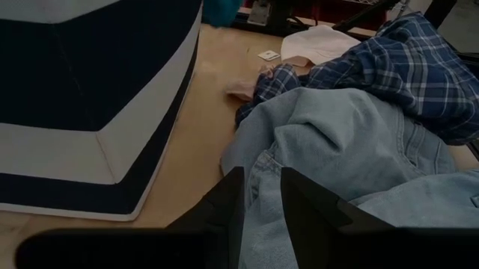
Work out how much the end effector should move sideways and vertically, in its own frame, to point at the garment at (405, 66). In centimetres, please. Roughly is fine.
20cm to the right and 4cm up
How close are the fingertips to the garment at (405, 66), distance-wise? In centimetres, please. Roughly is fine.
30cm
